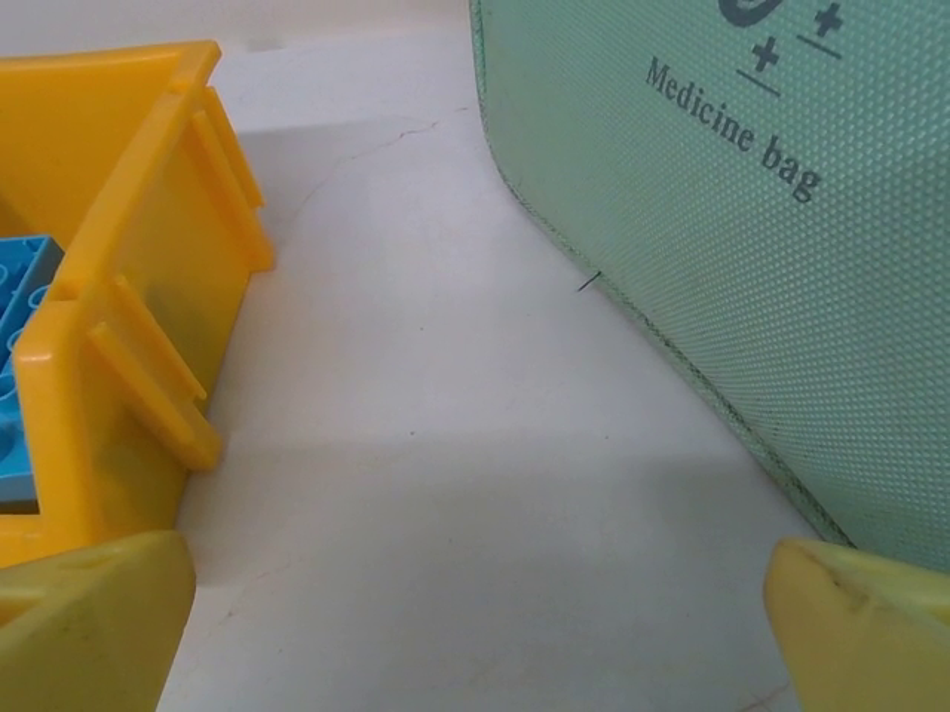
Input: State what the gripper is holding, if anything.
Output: The gripper isn't holding anything; its jaws are open and empty.
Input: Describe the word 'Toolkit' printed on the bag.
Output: The bag doesn't say 'Toolkit'; the printed words are 'Medicine bag'.
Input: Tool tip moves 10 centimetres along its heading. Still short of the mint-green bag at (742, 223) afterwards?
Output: no
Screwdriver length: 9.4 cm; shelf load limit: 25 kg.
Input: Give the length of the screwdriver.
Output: 9.4 cm
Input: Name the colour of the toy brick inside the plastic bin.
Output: The toy brick is blue.
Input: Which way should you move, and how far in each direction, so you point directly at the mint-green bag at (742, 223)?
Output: right by 5.9 centimetres; up by 4.0 centimetres
